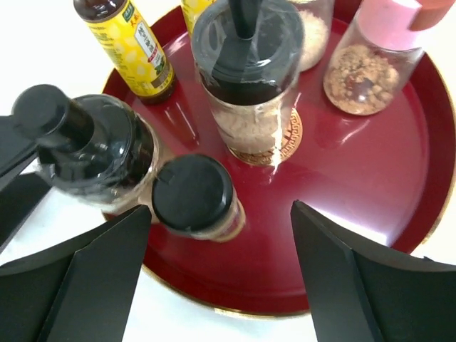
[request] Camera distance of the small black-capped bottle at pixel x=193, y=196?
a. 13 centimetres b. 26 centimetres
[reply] a
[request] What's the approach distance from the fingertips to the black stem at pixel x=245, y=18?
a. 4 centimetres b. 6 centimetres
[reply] b
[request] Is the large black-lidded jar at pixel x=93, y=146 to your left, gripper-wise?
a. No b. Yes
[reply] b
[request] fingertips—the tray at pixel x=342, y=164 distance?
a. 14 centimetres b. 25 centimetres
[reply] a
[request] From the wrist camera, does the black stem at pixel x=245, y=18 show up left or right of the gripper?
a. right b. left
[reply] a
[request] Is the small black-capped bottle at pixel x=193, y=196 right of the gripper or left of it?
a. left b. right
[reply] a
